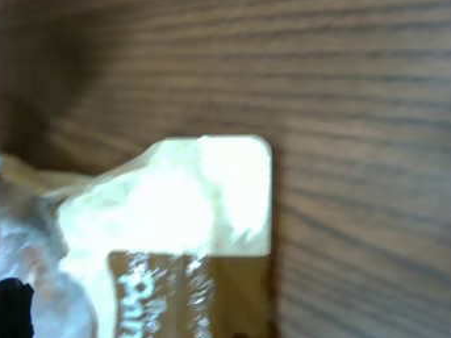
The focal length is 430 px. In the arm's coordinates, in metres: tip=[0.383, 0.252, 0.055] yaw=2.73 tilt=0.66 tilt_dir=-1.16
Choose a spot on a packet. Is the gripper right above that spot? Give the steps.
Packet: pixel (136, 245)
Spot straight below the gripper: (348, 244)
Error right in the image ≈ -0.082 m
Error up in the image ≈ -0.005 m
Image right, in the arm's axes = (cos(yaw), sin(yaw)) = (cos(2.73), sin(2.73)) = (-0.916, 0.400)
Image up, in the arm's axes = (-sin(yaw), cos(yaw)) = (-0.400, -0.916)
Move = error right × image right + error up × image up = -0.082 × (-0.916, 0.400) + (-0.005) × (-0.400, -0.916) = (0.077, -0.028) m
New position = tip + move = (0.383, 0.252) + (0.077, -0.028) = (0.460, 0.224) m
Length of the move = √(0.077² + (-0.028)²) = 0.082 m
Lined up (within 0.02 m)? 0.082 ≥ 0.02, so no
